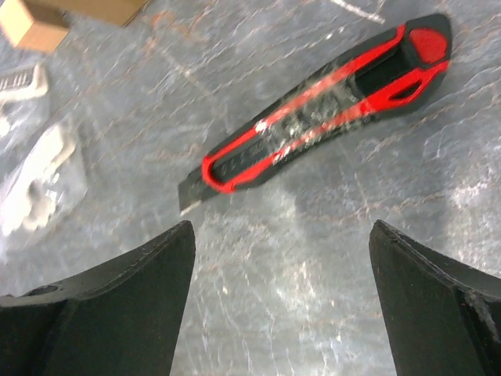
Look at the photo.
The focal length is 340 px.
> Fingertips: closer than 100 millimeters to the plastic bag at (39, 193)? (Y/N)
N
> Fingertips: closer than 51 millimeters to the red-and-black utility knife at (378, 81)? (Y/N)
N
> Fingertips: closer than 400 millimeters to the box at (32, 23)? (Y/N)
Y
